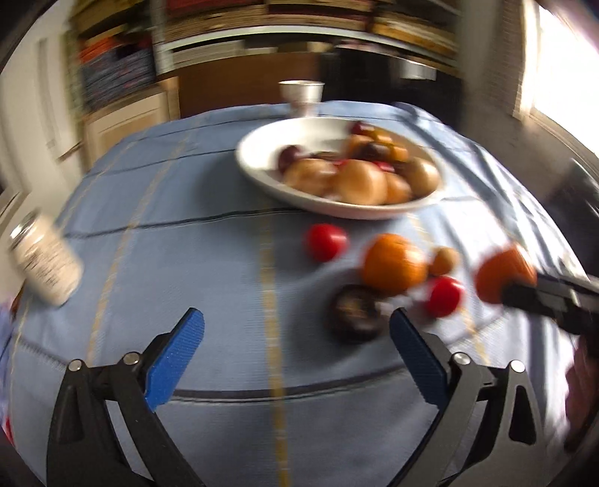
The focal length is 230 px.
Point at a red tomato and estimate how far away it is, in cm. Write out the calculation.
Pixel: (325, 241)
Endpoints: (306, 242), (347, 242)
Span in pixels = 347 − 306 = 41 px
Actual span ≈ 3.3 cm
Depth = focal length × actual span ÷ span in pixels = 230 × 3.3 ÷ 41 = 18.5 cm
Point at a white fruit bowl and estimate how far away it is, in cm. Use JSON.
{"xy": [258, 149], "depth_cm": 27.6}
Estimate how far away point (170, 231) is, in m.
0.213
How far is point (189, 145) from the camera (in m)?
0.362
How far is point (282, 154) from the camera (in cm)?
23.5
